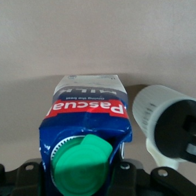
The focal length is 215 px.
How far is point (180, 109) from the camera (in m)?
0.258
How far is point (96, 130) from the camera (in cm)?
11.8
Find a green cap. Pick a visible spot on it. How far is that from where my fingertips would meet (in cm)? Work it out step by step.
Where the fingertips would meet: pixel (88, 158), depth ≈ 16.4 cm
Green cap: pixel (82, 165), depth ≈ 11.0 cm
Forward = object depth − fingertip depth = 11.0 − 16.4 = -5.4 cm
Right of the fingertips ≈ 0.0 cm
Down from the fingertips ≈ -1.7 cm
Distance = √(forward² + right² + down²) = √((-5.4)² + 0.0² + (-1.7)²) = 5.7 cm
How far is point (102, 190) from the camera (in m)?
0.116
